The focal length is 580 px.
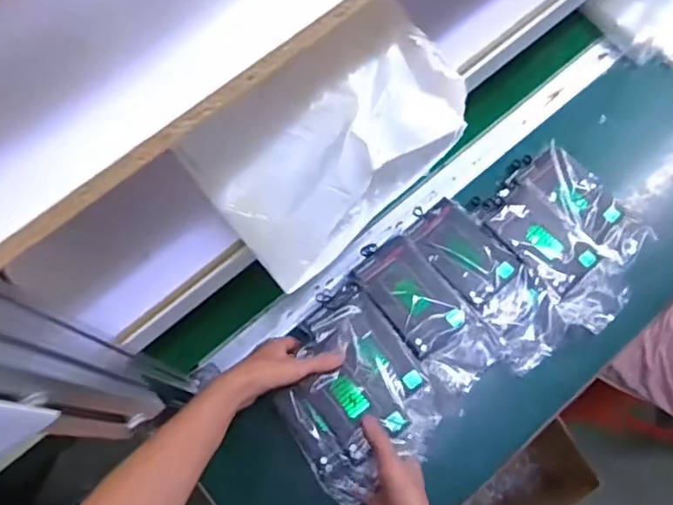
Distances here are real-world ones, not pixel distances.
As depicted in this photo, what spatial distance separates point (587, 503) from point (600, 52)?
1.09 meters

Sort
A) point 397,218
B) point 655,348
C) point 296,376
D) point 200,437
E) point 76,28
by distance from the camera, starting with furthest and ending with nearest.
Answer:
point 655,348 > point 397,218 > point 296,376 > point 200,437 > point 76,28

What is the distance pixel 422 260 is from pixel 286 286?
0.834ft

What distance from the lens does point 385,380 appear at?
25.09 inches

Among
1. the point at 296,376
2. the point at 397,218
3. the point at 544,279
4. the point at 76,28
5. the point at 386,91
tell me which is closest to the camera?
the point at 76,28

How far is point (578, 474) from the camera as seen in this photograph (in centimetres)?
106.7

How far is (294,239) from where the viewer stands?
47.6 centimetres

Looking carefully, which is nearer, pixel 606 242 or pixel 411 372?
pixel 411 372

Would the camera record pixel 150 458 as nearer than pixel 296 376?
Yes

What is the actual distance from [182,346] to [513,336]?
0.42 m

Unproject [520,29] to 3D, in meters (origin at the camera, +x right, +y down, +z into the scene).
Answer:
(0.197, -0.239, 0.632)

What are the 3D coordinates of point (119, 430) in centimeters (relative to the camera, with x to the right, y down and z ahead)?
(-16.2, 13.3, 42.7)

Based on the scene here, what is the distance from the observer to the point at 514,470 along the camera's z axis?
1.23 metres

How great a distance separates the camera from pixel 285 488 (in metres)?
0.83

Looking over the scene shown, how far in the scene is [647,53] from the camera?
2.749 ft

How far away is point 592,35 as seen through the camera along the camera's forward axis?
2.902 feet

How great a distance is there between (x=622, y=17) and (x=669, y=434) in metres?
0.96

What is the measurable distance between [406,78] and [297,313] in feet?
1.24

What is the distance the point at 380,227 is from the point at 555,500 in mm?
732

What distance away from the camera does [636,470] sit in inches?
52.84

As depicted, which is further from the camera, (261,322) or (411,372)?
(261,322)

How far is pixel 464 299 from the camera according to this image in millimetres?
683

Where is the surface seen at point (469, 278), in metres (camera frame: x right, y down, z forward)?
(0.162, 0.032, 0.701)
